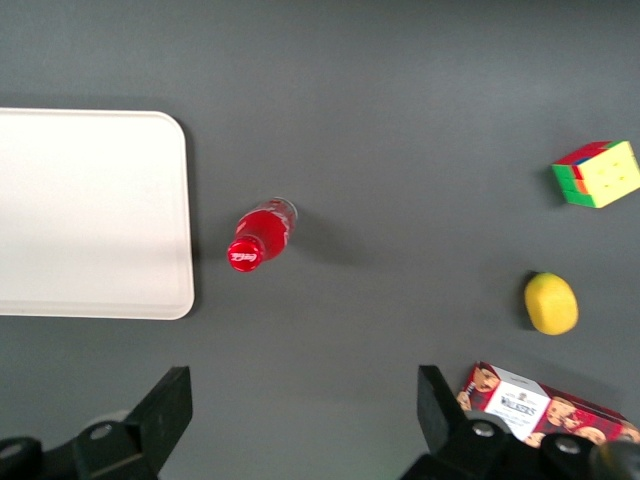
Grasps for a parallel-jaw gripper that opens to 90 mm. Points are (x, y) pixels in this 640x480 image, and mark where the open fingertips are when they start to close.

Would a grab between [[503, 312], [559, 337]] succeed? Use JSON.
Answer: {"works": false, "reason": "slips"}

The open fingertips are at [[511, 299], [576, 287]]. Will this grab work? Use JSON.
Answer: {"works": true}

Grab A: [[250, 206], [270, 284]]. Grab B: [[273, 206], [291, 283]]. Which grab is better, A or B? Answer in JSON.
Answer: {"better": "A", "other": "slips"}

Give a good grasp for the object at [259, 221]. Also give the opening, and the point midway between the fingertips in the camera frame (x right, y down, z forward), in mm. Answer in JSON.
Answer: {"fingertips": [[232, 221], [280, 256]], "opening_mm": 52, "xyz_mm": [-60, -1, 343]}

